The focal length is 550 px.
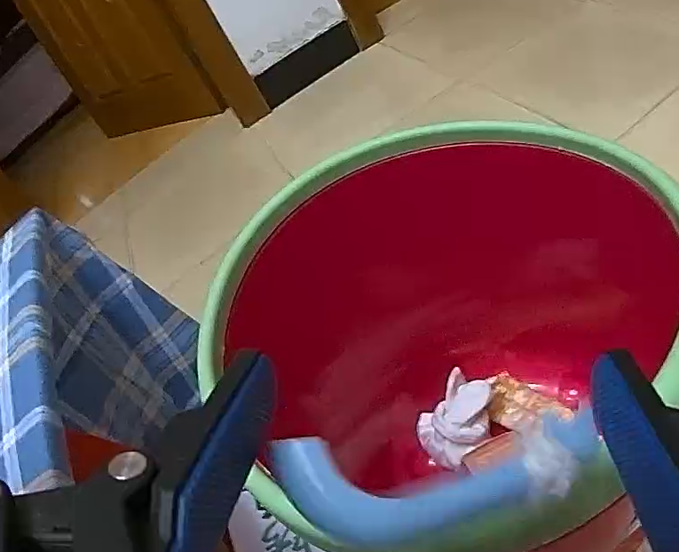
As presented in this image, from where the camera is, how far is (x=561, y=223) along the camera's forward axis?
0.30 m

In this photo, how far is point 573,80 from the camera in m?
1.11

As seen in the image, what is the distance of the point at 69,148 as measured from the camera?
2.50m

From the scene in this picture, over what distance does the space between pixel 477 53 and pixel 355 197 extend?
4.014 ft

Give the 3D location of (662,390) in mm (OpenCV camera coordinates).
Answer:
(98, 39, 146)

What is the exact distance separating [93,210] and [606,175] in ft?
6.25

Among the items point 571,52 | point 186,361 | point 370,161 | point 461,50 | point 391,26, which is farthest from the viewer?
point 391,26

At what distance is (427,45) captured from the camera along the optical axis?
1.50 m

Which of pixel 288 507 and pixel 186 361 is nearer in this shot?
pixel 288 507

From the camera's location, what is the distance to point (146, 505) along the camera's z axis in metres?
0.08

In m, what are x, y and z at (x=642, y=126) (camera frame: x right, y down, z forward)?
(0.592, -0.288, 0.925)

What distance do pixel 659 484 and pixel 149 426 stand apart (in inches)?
19.88

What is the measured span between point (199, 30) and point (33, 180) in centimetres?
165.9

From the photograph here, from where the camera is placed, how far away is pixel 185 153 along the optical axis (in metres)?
1.75

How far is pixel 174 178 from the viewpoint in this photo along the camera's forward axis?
1.66 meters

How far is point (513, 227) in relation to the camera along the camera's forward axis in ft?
1.08

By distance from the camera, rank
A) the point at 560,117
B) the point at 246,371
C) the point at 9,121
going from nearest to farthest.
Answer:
the point at 246,371 < the point at 560,117 < the point at 9,121

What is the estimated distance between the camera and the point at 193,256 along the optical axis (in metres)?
1.33

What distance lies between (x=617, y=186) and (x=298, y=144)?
1257 mm

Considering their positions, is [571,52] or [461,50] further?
[461,50]

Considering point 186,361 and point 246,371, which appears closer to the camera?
point 246,371

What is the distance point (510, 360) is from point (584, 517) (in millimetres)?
282

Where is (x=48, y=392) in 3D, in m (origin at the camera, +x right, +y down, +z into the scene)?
(-0.173, 0.071, 0.284)
